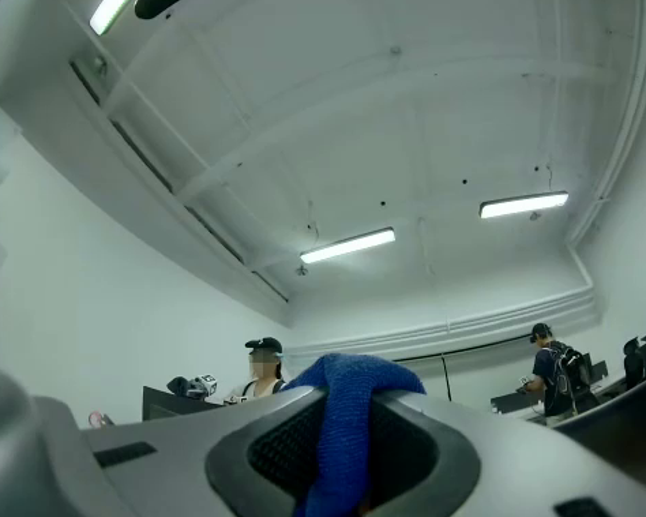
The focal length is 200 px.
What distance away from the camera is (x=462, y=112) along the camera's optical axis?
1.629 m

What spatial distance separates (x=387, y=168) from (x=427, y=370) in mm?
2885

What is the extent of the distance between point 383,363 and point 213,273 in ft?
10.189

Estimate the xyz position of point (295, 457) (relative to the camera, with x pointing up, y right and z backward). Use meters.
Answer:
(-0.085, -0.015, -0.065)

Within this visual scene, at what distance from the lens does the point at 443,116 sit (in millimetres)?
1712

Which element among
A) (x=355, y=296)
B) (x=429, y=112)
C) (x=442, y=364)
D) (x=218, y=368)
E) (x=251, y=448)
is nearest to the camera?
(x=251, y=448)

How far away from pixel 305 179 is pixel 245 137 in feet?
2.669

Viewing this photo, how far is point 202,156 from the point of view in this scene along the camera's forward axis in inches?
86.86

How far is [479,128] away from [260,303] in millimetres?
3918

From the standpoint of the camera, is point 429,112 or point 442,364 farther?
point 442,364

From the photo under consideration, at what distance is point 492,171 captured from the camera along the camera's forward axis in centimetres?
198.3

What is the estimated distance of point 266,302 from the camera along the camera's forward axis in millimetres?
3628

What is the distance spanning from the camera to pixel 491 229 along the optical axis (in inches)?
96.02

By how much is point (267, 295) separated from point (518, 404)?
426.9 cm

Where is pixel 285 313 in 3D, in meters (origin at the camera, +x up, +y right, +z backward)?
(-1.071, -0.758, -3.989)

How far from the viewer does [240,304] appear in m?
2.873

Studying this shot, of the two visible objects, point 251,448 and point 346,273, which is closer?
point 251,448

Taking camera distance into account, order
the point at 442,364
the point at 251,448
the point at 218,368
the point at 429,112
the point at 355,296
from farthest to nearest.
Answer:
the point at 355,296
the point at 442,364
the point at 218,368
the point at 429,112
the point at 251,448

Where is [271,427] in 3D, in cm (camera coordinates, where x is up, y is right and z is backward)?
(-5.9, -2.0, -5.9)

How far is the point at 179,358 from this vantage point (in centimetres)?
177.2

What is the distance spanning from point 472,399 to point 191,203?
4782 millimetres

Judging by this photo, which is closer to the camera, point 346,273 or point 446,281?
point 446,281

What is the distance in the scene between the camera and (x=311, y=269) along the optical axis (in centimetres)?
357.8
